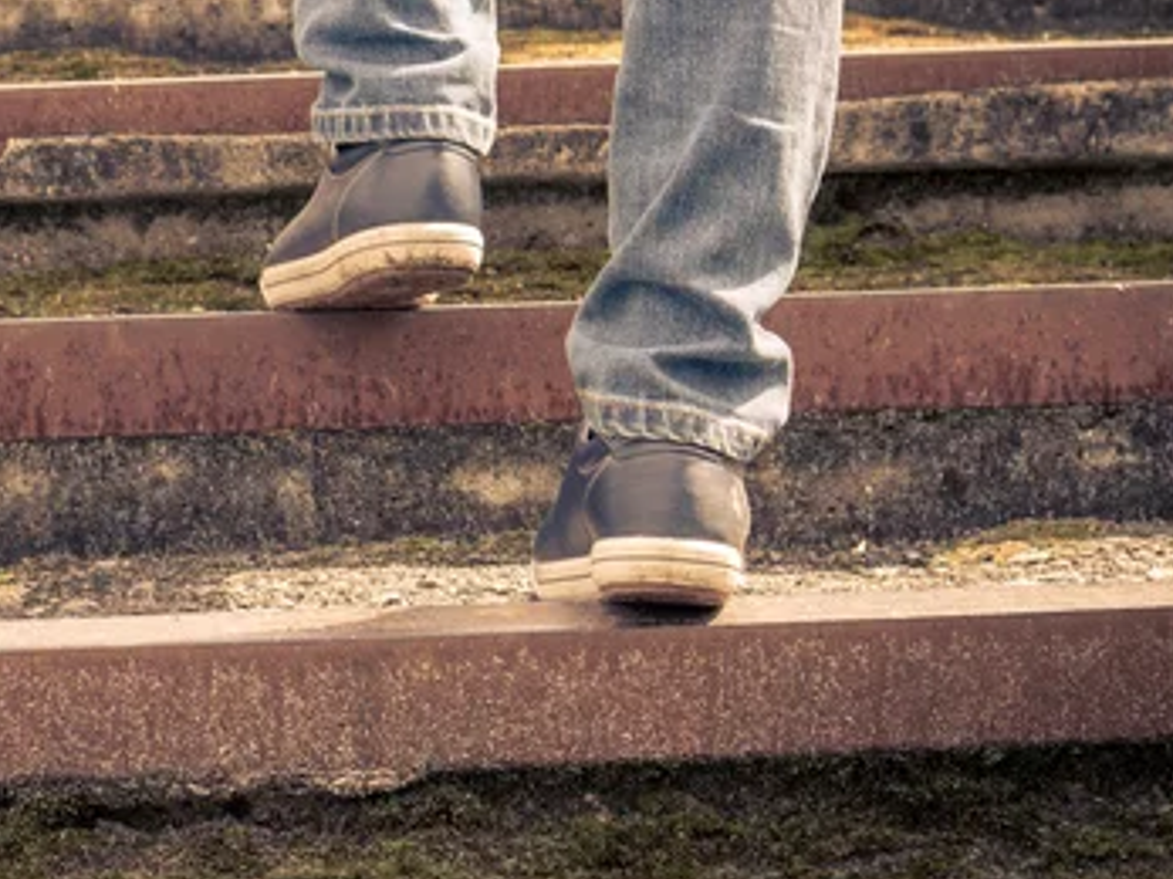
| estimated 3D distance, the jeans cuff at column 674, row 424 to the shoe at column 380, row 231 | 27cm |
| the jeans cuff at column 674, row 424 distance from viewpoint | 212cm |
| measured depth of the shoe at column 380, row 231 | 230cm |
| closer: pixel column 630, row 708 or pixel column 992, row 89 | Pixel column 630, row 708 |
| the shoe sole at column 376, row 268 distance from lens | 232cm |
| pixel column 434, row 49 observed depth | 230cm |
